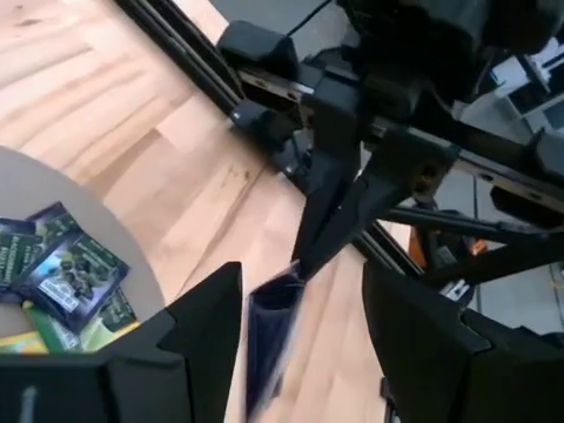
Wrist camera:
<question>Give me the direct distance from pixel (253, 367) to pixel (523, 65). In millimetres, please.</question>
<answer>4080 millimetres.</answer>
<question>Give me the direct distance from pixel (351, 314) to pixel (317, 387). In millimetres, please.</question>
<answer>132 millimetres.</answer>
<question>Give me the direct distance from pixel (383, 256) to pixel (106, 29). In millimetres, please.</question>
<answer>529 millimetres.</answer>
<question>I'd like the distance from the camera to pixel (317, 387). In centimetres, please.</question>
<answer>45.7 centimetres.</answer>
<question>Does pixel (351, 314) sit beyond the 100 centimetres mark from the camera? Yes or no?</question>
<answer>No.</answer>
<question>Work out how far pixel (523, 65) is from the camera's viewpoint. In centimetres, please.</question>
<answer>335.7 centimetres.</answer>
